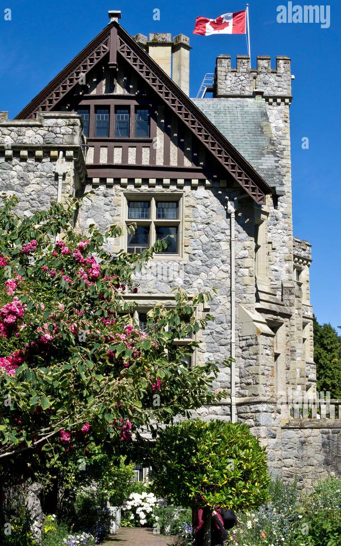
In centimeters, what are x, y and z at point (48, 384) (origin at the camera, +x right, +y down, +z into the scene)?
(-124, 113, 658)

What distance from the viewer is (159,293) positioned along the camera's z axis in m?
17.5

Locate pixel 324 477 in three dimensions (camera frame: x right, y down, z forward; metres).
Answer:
(4.08, 5.43, 17.18)

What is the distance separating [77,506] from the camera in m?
16.6

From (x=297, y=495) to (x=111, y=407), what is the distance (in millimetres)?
10681

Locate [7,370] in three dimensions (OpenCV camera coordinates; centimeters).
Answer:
(-171, 102, 677)

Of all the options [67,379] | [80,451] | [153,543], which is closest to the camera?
[67,379]

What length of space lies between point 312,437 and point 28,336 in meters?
12.0

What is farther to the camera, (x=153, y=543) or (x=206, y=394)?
(x=153, y=543)

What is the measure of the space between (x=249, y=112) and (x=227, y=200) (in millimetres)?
4970

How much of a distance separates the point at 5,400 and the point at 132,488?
14410 millimetres

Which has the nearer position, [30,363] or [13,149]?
[30,363]

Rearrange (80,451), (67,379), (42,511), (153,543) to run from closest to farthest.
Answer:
(67,379), (80,451), (42,511), (153,543)

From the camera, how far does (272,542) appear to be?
29.7 feet

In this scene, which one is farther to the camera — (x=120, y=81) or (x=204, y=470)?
(x=120, y=81)

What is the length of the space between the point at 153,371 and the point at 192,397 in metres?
1.29

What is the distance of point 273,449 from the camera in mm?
16693

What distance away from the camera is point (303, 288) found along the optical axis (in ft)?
117

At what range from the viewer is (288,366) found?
21663mm

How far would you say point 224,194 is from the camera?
18.2 metres

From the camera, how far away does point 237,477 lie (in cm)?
869

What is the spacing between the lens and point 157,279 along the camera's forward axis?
57.6 ft

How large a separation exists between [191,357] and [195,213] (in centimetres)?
397
